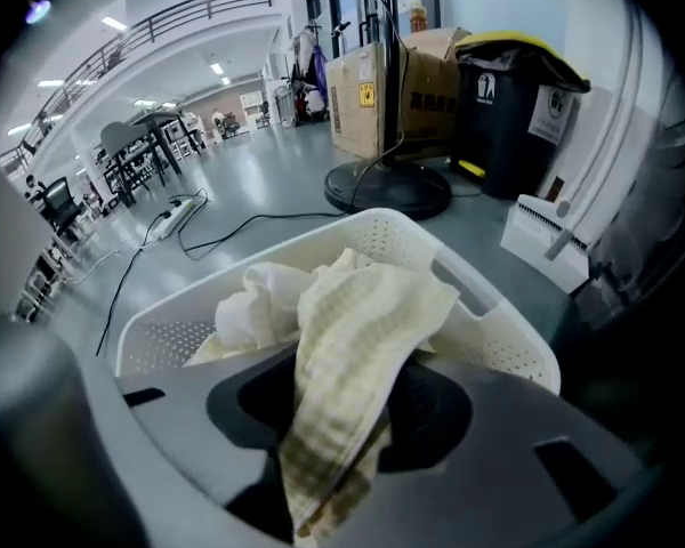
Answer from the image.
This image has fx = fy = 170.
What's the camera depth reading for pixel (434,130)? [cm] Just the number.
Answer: 59.8
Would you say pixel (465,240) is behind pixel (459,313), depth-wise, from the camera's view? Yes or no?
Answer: Yes
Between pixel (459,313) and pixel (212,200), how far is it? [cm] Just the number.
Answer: 87.7
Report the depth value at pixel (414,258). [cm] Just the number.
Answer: 18.6
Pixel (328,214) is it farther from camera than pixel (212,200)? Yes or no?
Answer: No
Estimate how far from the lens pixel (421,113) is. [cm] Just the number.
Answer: 51.3
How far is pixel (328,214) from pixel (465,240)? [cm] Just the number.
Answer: 34.7
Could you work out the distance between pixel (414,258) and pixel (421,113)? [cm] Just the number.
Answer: 77.3
